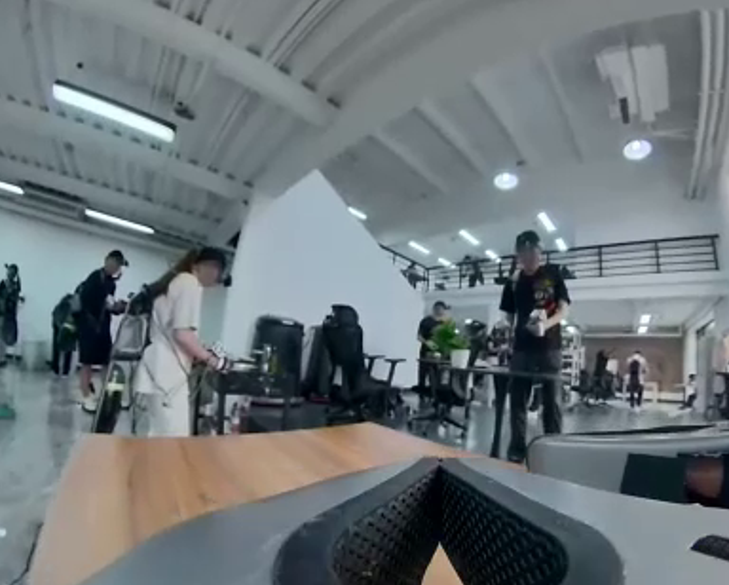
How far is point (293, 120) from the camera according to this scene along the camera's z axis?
2362 mm

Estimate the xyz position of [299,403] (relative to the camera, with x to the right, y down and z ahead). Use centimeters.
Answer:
(-78.0, 124.9, 317.7)

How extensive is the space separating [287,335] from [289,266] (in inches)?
35.51

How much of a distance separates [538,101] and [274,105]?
14.403 feet

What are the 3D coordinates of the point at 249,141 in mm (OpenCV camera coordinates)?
(-1159, -1469, 2691)

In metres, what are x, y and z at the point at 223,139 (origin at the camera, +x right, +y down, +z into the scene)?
(-1.439, -1.506, 2.682)

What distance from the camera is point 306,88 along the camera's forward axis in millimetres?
1964

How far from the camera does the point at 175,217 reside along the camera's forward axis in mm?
4356

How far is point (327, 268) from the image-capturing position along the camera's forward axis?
4258 mm

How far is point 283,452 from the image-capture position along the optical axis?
725mm

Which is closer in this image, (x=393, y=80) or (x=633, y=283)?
(x=393, y=80)

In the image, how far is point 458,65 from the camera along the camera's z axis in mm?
1355

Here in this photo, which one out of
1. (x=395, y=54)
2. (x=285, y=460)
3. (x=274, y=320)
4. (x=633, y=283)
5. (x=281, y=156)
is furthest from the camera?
(x=633, y=283)

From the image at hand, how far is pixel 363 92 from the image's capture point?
1.886m

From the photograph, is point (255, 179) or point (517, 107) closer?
point (255, 179)

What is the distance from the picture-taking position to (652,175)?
3.913 m

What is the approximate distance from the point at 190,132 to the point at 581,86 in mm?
5335

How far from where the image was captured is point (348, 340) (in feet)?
7.412

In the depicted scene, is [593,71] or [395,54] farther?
[593,71]

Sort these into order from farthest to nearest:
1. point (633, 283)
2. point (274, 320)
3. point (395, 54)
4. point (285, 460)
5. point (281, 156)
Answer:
point (633, 283) → point (274, 320) → point (281, 156) → point (395, 54) → point (285, 460)

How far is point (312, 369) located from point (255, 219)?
1.906 m

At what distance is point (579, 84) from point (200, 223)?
644.2 centimetres

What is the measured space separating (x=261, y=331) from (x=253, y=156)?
1857 millimetres
